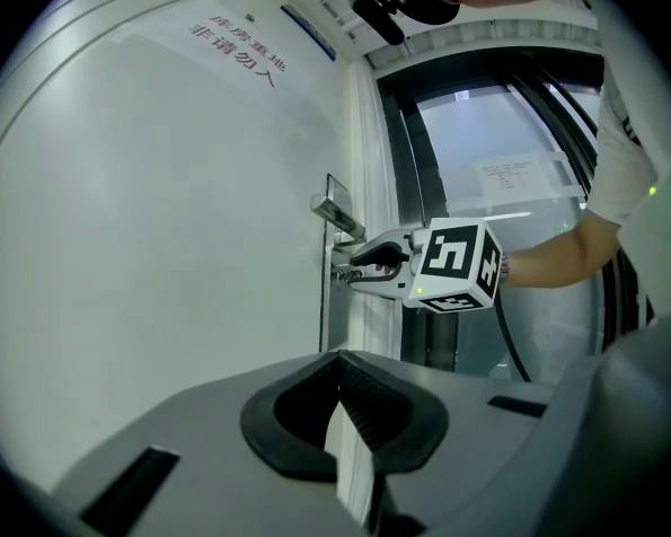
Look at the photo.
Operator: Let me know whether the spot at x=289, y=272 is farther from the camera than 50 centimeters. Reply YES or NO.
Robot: NO.
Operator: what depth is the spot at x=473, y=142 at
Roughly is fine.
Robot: Roughly 56 centimeters.
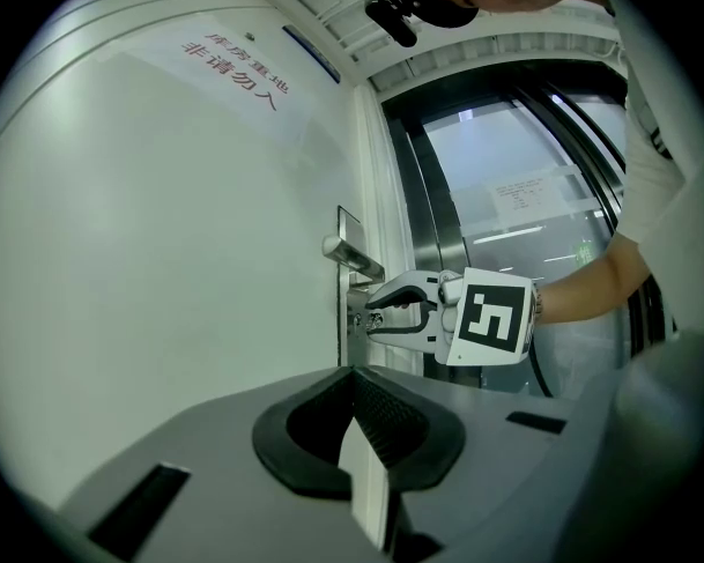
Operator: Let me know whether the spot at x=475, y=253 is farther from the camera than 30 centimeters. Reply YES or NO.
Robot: YES.
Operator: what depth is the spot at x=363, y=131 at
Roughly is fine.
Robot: Roughly 44 centimeters.
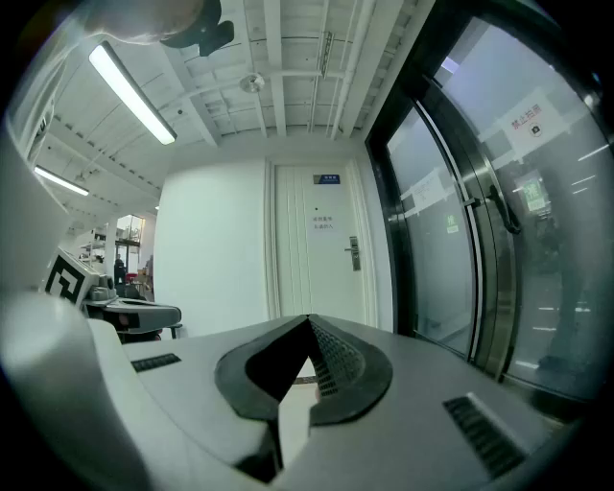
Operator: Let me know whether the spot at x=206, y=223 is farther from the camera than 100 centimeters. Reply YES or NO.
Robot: YES.
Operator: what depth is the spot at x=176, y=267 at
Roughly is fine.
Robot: Roughly 120 centimeters.
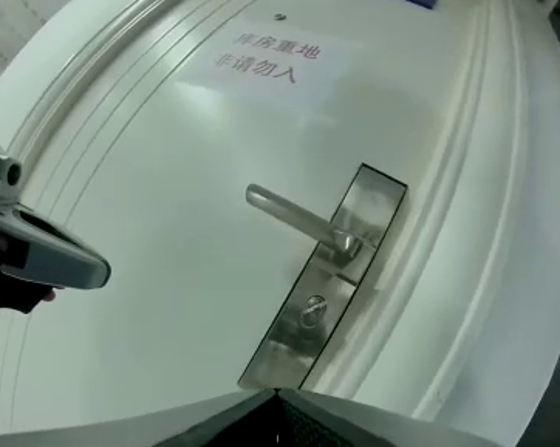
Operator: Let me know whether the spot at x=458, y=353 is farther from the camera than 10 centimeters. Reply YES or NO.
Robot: YES.
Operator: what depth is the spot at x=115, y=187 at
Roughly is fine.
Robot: Roughly 36 centimeters.
